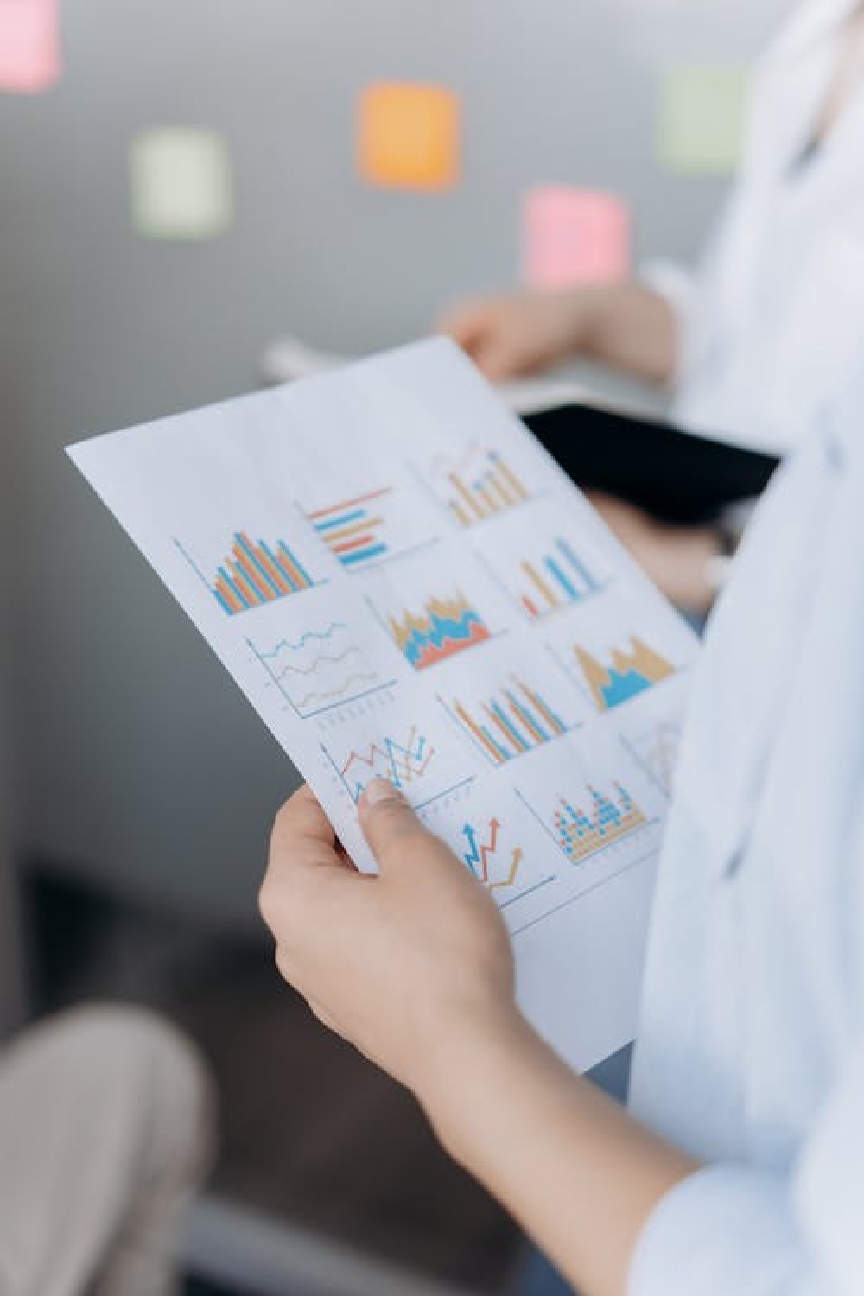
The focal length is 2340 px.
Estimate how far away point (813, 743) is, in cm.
71.3
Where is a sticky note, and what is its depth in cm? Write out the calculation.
Pixel: (180, 184)
Opposite edges: (170, 127), (192, 239)
Apparent size = √((192 − 170)² + (239 − 127)²) = 114 px
Physical size ≈ 8.4 cm
Distance = focal length × physical size / apparent size = 2340 × 8.4 / 114 = 172.4 cm
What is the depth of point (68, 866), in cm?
190.9
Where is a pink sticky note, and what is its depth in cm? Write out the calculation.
Pixel: (574, 237)
Opposite edges: (524, 237), (629, 235)
Apparent size = √((629 − 524)² + (237 − 235)²) = 105 px
Physical size ≈ 7.3 cm
Distance = focal length × physical size / apparent size = 2340 × 7.3 / 105 = 162.7 cm
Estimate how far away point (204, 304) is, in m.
1.740
